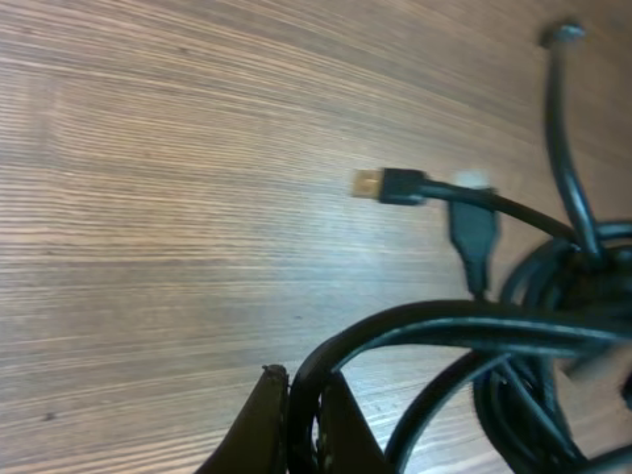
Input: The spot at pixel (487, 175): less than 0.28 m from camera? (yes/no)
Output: no
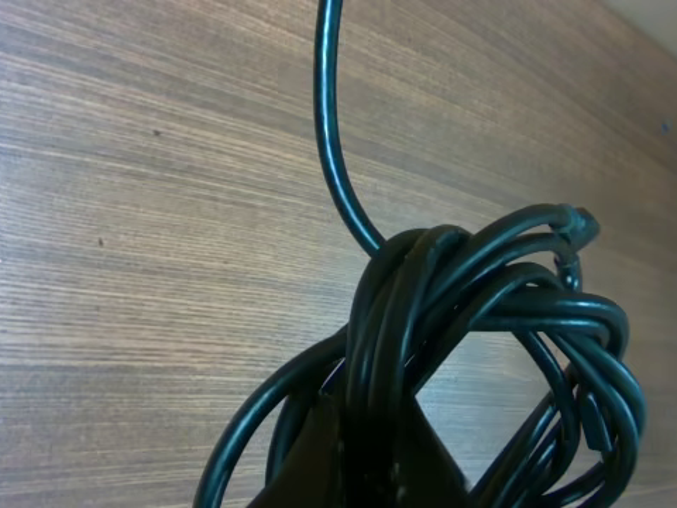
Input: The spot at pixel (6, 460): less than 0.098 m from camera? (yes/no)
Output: no
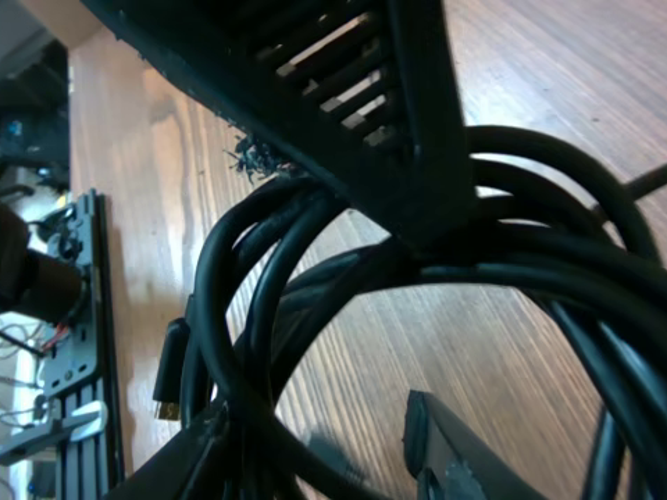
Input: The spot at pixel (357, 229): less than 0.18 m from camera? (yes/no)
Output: no
